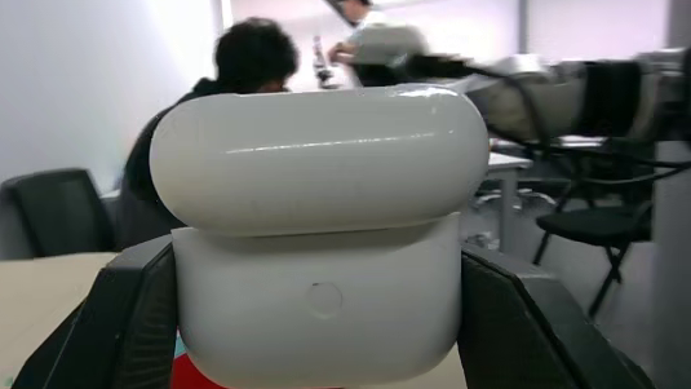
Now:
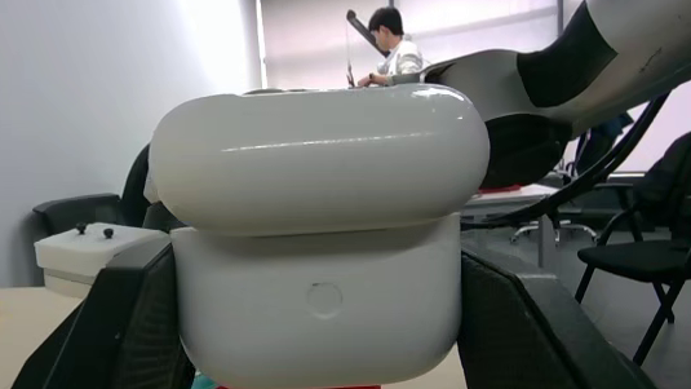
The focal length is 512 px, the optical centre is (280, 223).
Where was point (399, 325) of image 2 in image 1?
moved
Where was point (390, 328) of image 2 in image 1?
moved
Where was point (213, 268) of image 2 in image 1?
moved
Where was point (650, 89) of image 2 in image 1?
moved
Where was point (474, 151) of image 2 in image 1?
on the gripper
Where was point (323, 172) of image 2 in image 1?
moved
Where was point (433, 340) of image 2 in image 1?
on the gripper
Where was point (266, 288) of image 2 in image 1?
moved
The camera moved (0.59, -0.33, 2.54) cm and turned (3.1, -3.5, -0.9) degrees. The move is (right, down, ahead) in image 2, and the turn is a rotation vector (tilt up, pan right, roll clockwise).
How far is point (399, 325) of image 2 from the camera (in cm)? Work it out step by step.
In image 1: it moved, so can't triangulate
Estimated depth ≈ 8.4 cm
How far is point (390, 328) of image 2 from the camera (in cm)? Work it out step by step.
In image 1: it moved, so can't triangulate
Estimated depth ≈ 8.4 cm
